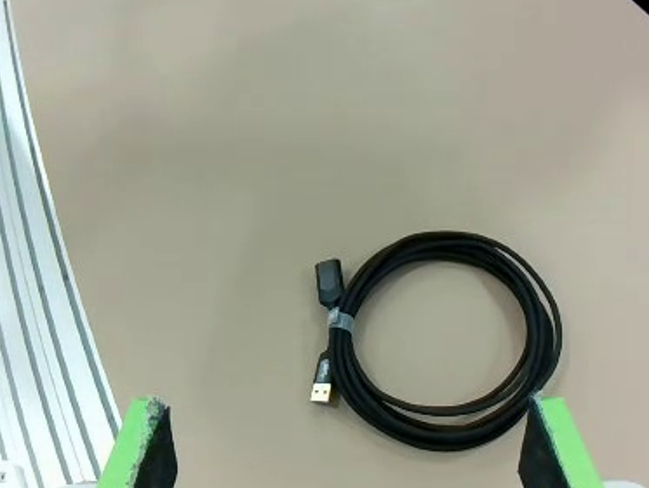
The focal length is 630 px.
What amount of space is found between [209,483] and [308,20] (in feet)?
1.398

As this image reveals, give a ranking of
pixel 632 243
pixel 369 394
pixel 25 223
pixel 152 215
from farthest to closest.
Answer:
1. pixel 25 223
2. pixel 152 215
3. pixel 632 243
4. pixel 369 394

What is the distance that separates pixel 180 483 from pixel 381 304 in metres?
0.181

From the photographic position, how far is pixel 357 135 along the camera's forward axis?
50.6 cm

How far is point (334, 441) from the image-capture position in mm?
385

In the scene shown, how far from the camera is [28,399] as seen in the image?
56.6 cm

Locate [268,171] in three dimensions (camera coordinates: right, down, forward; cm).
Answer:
(-4.4, -5.7, 49.4)

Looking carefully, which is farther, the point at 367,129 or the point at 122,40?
the point at 122,40

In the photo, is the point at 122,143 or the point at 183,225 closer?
the point at 183,225

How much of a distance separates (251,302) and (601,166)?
0.976ft

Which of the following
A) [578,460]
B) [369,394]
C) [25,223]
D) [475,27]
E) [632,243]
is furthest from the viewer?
[25,223]

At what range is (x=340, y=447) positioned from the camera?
1.258 ft

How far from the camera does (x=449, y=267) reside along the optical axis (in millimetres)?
441

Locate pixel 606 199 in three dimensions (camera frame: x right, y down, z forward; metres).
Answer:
(0.221, -0.036, 0.460)

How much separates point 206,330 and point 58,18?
0.427m

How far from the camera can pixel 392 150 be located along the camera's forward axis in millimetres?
496

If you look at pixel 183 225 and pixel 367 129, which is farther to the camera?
pixel 367 129

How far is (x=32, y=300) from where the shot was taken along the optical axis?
62.2cm

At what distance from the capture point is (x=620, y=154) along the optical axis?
480mm

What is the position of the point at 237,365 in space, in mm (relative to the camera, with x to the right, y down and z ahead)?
(-59, 81, 416)

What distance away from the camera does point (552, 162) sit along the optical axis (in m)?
0.480

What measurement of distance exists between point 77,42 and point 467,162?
41.5 centimetres

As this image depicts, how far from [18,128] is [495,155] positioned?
0.606 meters
